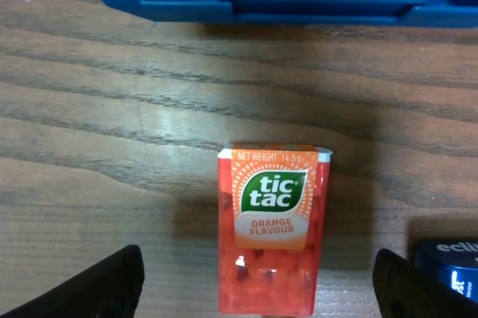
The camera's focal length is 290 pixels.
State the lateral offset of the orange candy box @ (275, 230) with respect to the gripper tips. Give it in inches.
right by 0.3 inches
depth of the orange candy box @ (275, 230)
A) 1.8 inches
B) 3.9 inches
B)
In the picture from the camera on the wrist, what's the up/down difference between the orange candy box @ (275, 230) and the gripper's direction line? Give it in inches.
up by 0.3 inches
